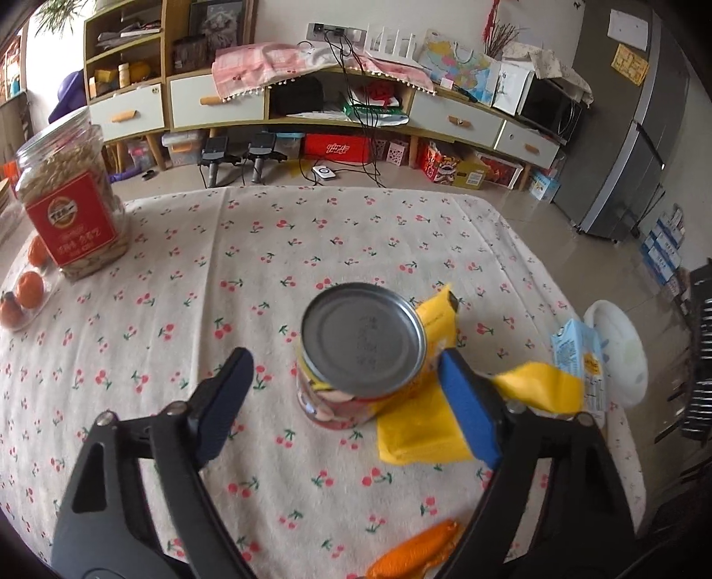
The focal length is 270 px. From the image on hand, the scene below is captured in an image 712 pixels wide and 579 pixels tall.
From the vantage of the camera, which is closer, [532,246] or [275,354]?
[275,354]

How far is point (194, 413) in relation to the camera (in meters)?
0.064

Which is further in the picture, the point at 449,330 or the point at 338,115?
the point at 338,115

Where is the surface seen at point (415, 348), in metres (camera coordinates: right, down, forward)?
(0.028, 0.027, 0.105)

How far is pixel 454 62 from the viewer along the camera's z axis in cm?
90.6

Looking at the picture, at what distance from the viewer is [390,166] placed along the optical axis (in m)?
1.134

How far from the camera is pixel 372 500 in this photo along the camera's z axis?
123 mm

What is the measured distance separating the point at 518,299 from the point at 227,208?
0.322 metres

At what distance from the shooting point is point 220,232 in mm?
241

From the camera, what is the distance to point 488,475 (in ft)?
0.437

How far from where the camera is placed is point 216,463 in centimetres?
12.0

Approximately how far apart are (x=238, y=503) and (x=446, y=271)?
0.842ft

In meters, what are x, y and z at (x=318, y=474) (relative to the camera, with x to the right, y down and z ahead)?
(-0.015, 0.114, 0.131)

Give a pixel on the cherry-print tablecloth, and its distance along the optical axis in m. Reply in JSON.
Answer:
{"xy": [178, 276], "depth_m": 0.200}

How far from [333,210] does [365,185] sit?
2.431ft

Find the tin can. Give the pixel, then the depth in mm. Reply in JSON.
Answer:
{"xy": [363, 352], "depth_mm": 102}

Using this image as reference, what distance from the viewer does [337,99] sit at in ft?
3.138

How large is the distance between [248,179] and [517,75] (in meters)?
1.283

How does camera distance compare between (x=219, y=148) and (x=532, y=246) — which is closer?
(x=219, y=148)
